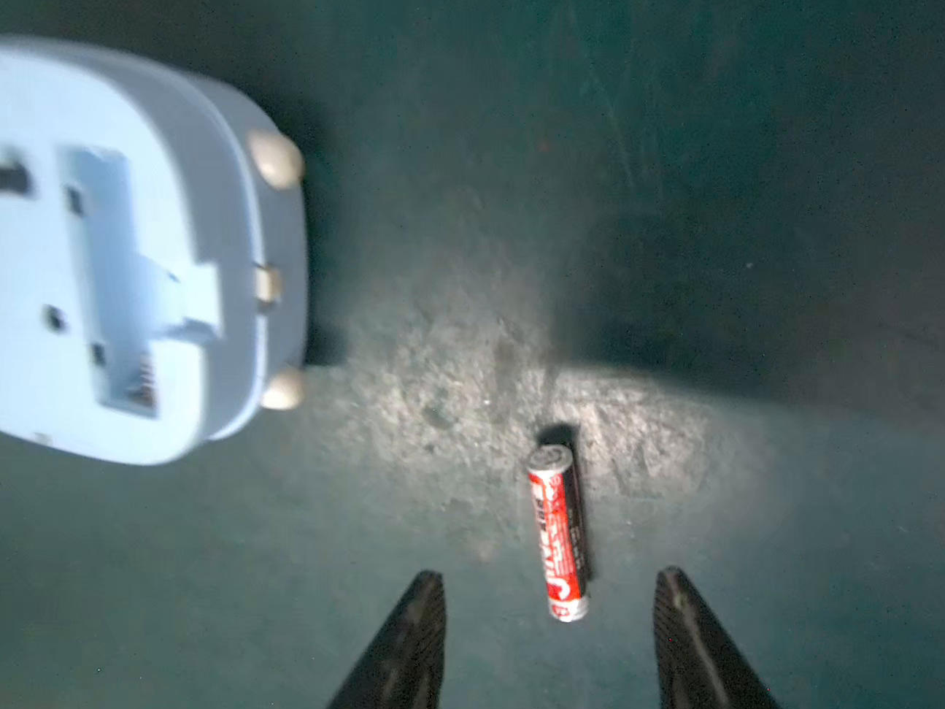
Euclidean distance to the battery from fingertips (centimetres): 5
